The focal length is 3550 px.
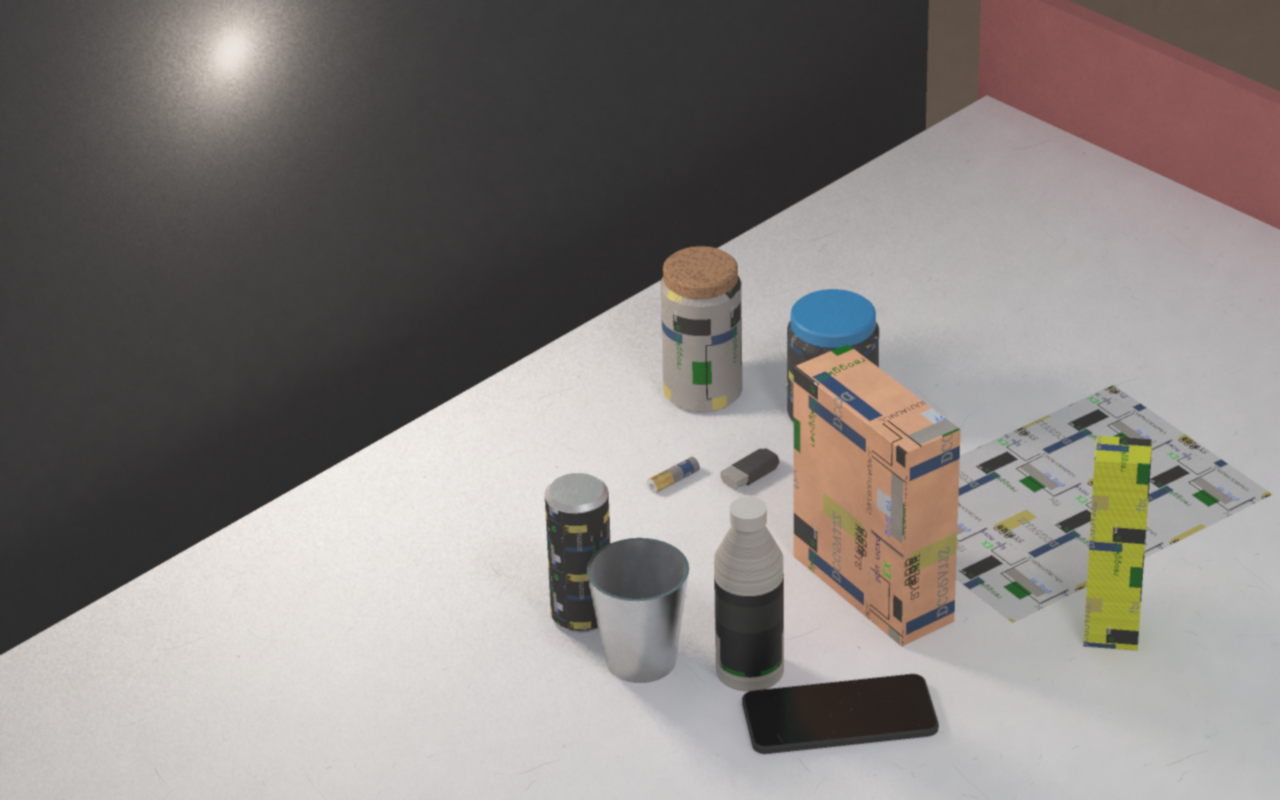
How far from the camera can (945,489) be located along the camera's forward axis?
113.99 inches

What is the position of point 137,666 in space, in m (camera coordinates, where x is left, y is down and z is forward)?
(0.420, 0.223, 2.967)

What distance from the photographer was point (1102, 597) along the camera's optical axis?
292.2 cm

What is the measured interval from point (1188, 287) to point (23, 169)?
1135 mm

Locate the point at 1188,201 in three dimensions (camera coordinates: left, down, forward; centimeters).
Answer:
(-54.2, -19.6, 351.2)

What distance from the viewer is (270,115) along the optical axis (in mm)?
3095

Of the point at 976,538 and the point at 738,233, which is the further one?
the point at 738,233

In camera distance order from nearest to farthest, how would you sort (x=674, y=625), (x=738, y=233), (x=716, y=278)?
(x=674, y=625), (x=716, y=278), (x=738, y=233)

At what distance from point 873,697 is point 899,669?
51mm

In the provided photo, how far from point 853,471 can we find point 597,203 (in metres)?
0.634

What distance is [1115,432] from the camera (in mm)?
3200

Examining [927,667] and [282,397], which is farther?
[282,397]

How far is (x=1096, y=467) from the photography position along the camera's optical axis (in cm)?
284.7

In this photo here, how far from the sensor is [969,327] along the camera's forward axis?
3.343 m

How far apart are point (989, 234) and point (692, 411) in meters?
0.411

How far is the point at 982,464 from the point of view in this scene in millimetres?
3166

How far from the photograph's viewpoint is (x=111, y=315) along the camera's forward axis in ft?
10.027
